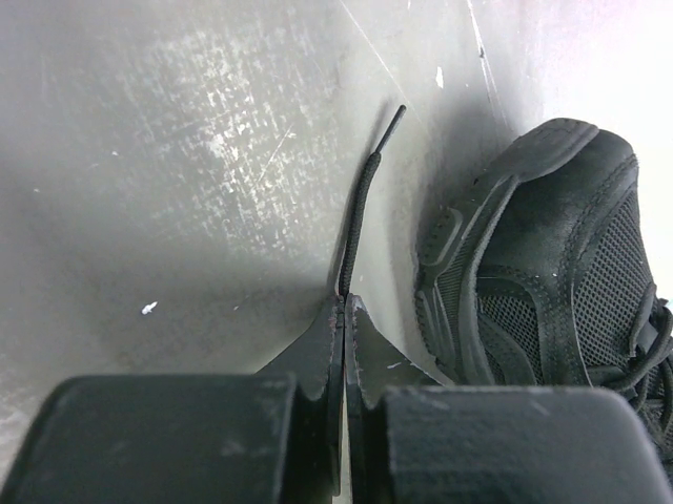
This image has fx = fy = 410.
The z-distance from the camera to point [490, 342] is 16.7 centimetres.
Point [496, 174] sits 14.1 centimetres from the camera.
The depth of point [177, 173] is 10.1 centimetres.
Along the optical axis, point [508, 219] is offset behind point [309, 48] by 2.7 centimetres.
